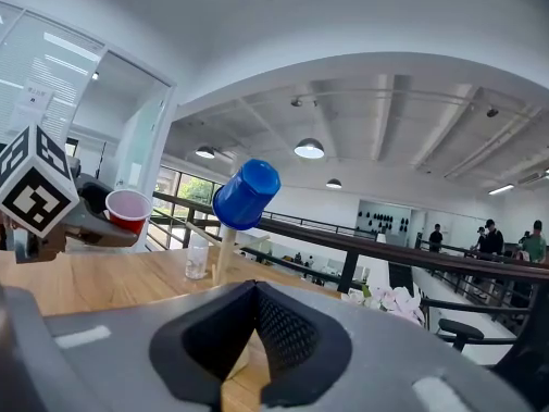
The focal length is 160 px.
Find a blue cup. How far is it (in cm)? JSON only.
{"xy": [247, 195], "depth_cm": 16.5}
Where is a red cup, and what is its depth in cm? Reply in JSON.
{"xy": [128, 211], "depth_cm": 23.5}
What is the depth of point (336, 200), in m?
6.075
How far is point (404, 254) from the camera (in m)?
0.578
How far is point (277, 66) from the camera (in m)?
1.067
